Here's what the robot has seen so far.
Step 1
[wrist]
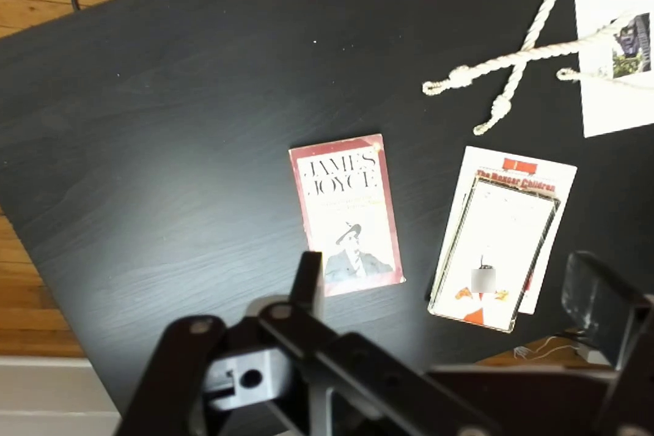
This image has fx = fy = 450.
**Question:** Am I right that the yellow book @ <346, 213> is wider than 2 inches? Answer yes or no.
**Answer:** Yes.

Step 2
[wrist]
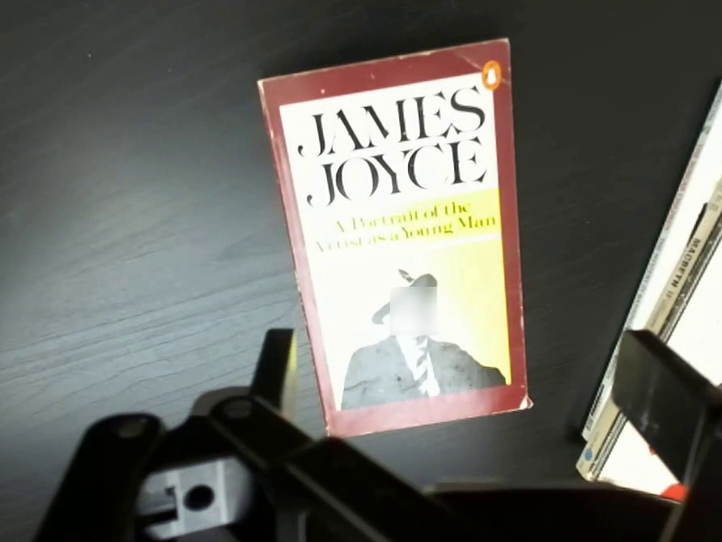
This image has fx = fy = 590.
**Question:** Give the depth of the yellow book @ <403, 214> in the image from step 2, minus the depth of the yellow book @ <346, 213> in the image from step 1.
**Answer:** -10.8 inches.

